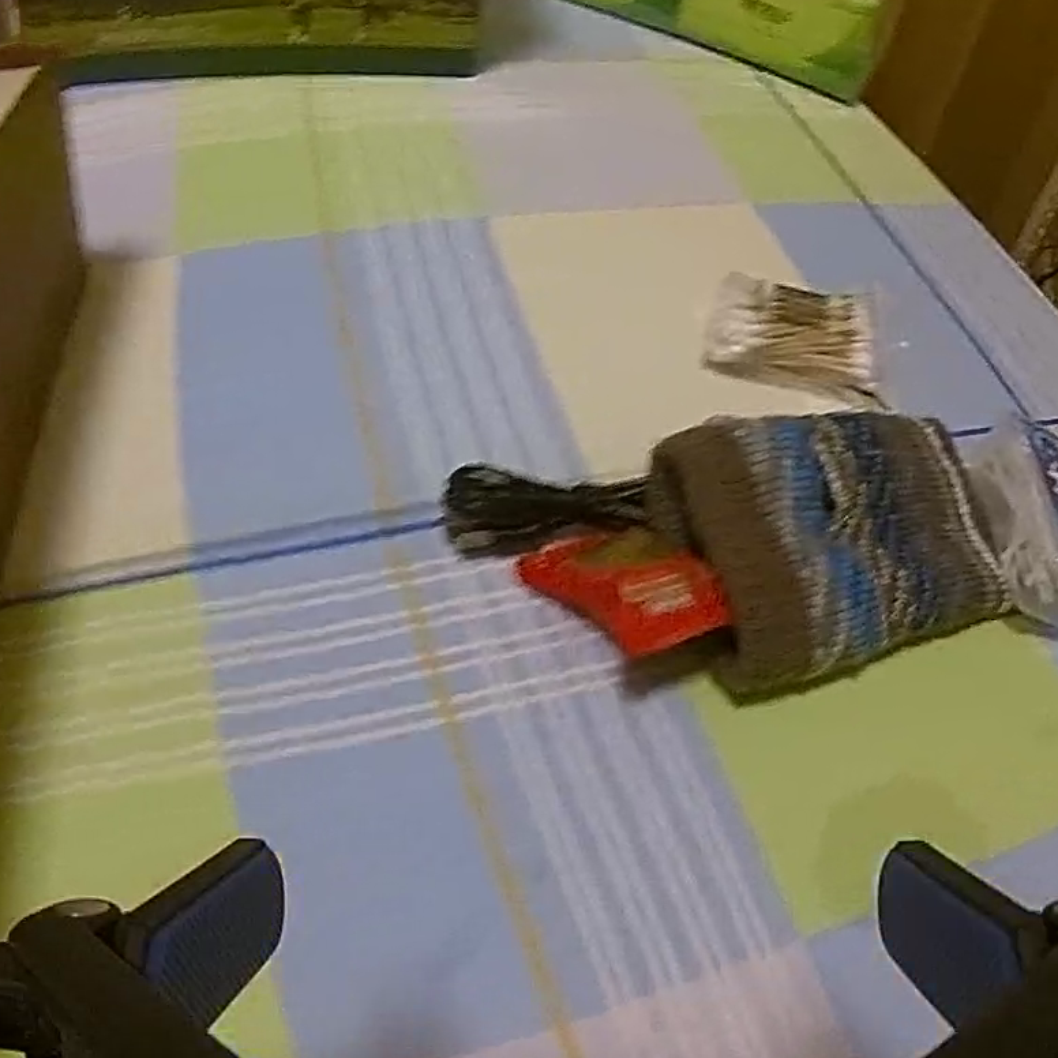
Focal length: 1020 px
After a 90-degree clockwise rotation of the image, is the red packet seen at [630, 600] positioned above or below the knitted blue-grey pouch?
above
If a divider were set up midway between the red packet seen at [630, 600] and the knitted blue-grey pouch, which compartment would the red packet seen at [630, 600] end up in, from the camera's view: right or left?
left
